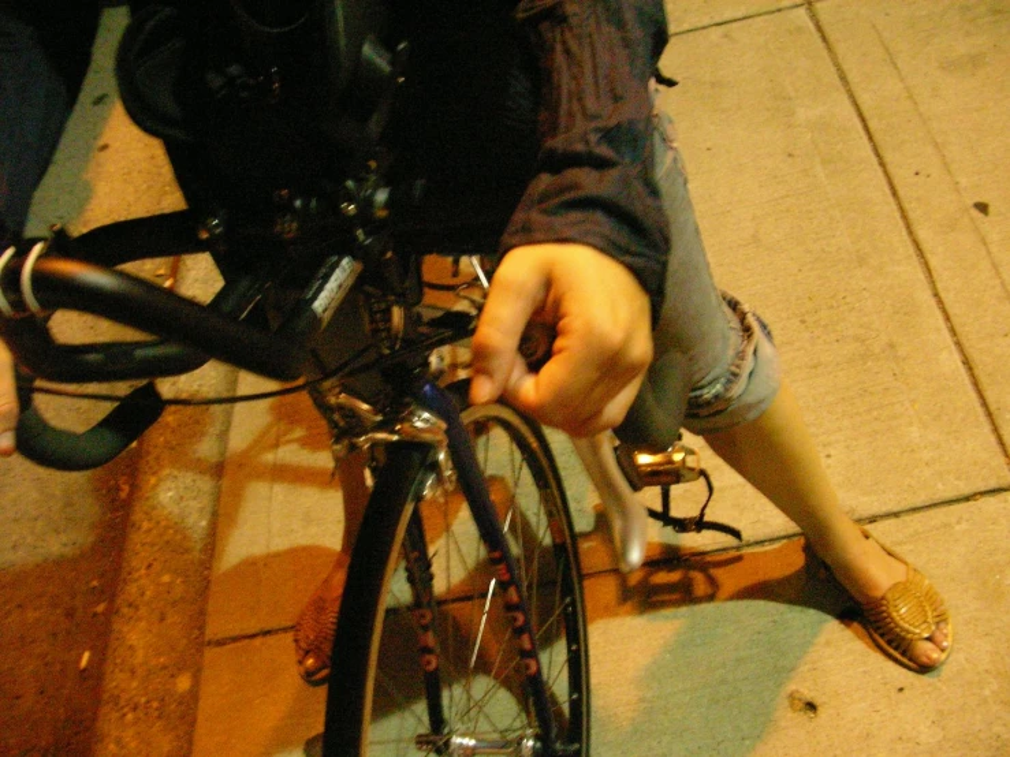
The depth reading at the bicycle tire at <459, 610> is 46.3 inches.
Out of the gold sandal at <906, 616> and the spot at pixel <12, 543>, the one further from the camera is the spot at pixel <12, 543>.
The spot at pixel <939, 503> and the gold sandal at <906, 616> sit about 6.1 inches from each other.
